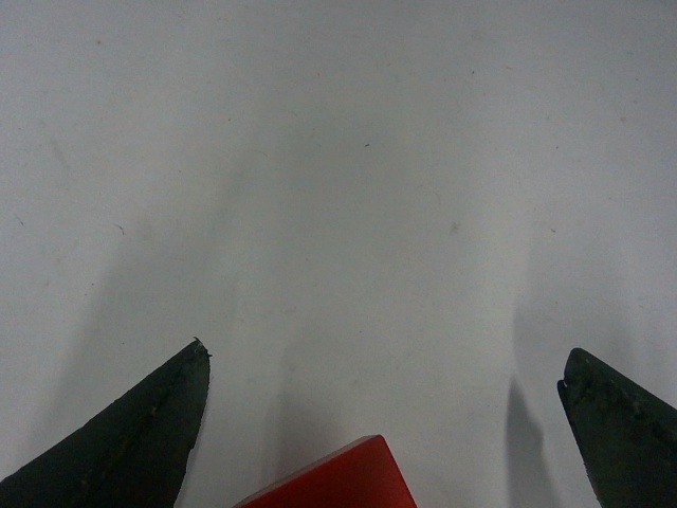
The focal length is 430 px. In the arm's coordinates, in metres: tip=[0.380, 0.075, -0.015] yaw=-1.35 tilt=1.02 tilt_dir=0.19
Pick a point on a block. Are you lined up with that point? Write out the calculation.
Block: at (345, 478)
Spot straight below the gripper: (375, 381)
Error right in the picture ≈ -0.009 m
Error up in the picture ≈ -0.026 m
Picture right, in the arm's axes = (cos(yaw), sin(yaw)) = (cos(-1.35), sin(-1.35)) = (0.219, -0.976)
Picture up, in the arm's axes = (-sin(yaw), cos(yaw)) = (0.976, 0.219)
Move = error right × picture right + error up × picture up = -0.009 × (0.219, -0.976) + (-0.026) × (0.976, 0.219) = (-0.027, 0.003) m
Target = tip + move = (0.380, 0.075) + (-0.027, 0.003) = (0.353, 0.078) m
Distance to move = √((-0.027)² + 0.003²) = 0.027 m
Lined up (within 0.02 m)? 0.027 ≥ 0.02, so no
